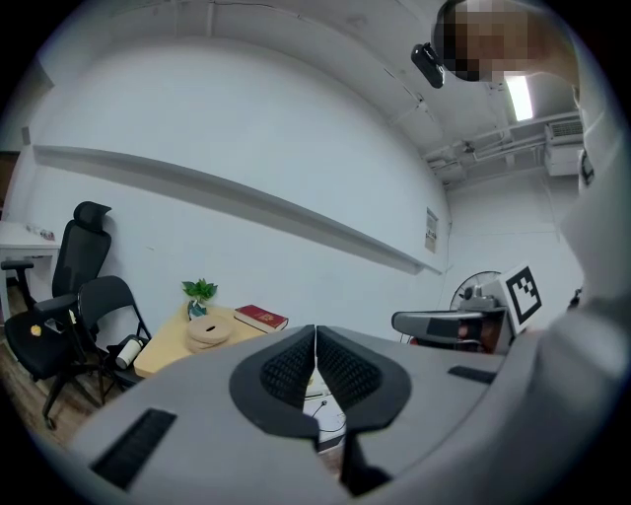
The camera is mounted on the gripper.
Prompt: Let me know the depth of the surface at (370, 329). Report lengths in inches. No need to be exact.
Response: Its depth is about 56in.

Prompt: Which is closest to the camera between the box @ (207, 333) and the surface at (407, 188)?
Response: Closer: the box @ (207, 333)

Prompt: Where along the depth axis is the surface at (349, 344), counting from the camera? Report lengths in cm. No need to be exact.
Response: About 8cm.

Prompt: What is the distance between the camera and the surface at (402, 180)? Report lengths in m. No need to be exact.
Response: Around 1.45m.

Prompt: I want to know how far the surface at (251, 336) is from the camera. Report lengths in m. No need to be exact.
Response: 0.64m from the camera.

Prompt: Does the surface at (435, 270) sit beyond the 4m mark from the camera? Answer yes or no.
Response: No

